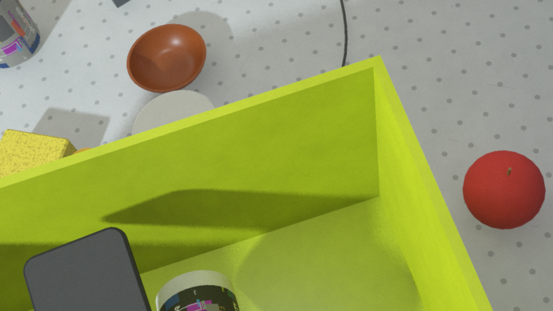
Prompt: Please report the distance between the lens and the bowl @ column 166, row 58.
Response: 78.9 centimeters

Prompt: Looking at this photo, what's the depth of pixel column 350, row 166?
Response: 60.9 centimeters

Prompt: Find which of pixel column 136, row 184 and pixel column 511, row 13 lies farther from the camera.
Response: pixel column 511, row 13

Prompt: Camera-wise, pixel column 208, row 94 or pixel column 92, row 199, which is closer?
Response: pixel column 92, row 199

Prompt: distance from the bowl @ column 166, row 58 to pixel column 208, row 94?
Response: 6.8 centimeters

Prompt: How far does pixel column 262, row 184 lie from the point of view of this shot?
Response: 59.2 centimeters

